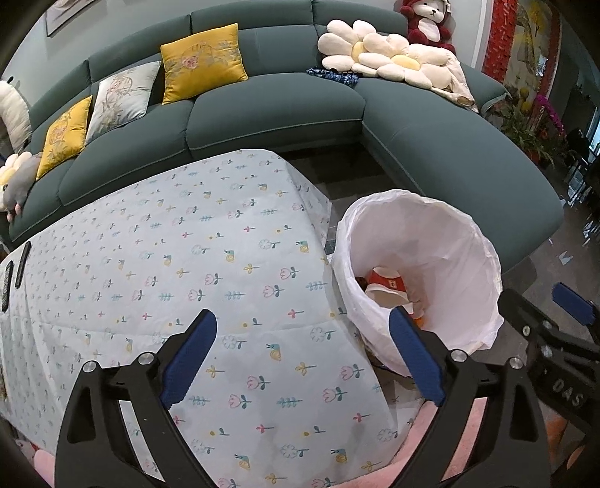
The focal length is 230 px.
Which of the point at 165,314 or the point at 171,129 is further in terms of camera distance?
the point at 171,129

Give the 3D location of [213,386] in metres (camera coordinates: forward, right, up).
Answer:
(0.197, -0.092, -0.151)

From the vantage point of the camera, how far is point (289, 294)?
0.260 m

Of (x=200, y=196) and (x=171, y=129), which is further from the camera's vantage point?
(x=171, y=129)

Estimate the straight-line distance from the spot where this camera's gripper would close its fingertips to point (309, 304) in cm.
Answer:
12.4

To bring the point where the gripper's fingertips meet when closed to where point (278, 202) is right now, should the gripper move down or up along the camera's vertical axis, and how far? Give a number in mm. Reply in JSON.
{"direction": "up", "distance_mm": 97}

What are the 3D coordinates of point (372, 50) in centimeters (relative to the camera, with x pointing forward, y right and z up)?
(90.9, 40.0, 108.2)

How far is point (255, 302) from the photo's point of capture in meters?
0.255

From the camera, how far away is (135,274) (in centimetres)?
27.3

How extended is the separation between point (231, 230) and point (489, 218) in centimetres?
56.4

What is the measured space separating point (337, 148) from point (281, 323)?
1.127 meters

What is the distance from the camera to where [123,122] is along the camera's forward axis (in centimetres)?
70.4

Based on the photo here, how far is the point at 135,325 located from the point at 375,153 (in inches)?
35.43

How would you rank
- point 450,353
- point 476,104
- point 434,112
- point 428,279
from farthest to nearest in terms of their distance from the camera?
point 476,104 > point 434,112 > point 428,279 > point 450,353

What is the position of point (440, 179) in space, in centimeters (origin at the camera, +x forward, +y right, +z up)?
(50.8, 36.2, 16.7)

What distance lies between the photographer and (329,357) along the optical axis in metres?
0.214

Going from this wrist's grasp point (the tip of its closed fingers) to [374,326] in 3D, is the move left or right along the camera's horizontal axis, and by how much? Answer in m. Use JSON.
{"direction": "right", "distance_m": 0.071}

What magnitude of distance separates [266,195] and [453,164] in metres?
0.511

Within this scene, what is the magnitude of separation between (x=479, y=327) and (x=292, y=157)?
1097 mm

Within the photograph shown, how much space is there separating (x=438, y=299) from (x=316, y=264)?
27.1 cm

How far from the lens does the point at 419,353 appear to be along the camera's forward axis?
7.8 centimetres

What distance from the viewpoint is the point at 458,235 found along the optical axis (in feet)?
1.017

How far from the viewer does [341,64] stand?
0.933m

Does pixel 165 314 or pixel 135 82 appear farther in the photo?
pixel 135 82

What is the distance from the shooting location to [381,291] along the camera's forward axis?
39.1 cm

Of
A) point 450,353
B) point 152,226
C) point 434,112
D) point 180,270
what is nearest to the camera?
point 450,353

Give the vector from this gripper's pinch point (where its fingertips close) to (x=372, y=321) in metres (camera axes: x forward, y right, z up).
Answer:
(0.076, 0.069, -0.041)
